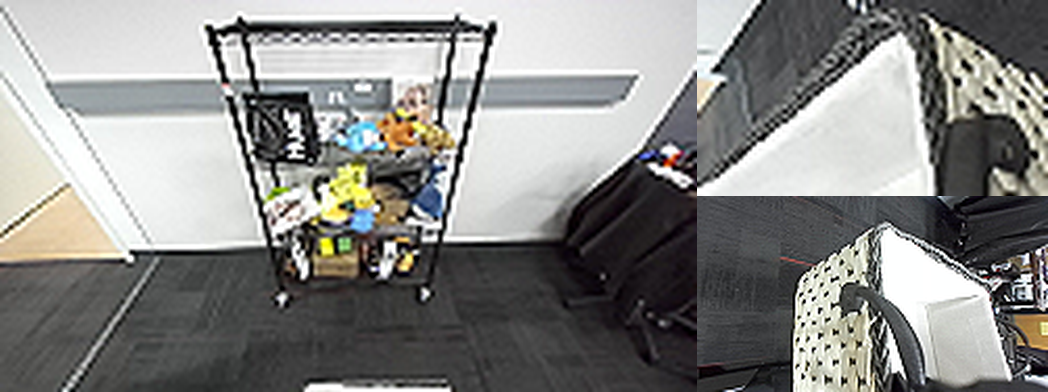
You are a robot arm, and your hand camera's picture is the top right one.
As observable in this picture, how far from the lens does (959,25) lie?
110.3 cm

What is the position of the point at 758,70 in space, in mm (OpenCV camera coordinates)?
(-573, -136, 2055)

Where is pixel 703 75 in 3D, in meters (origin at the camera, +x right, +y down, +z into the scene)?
(-0.938, -0.124, 2.278)

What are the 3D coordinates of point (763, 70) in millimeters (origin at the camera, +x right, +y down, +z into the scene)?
(-540, -133, 2018)

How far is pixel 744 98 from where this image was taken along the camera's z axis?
2162 millimetres

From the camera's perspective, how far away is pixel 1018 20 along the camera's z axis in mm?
966

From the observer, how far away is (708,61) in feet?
7.178

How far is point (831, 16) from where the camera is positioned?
159.3 centimetres

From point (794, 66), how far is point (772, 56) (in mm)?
232

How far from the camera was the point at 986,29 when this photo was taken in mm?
1035

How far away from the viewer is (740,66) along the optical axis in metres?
2.236

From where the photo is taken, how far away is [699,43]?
2.039m

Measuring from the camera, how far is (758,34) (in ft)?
6.847
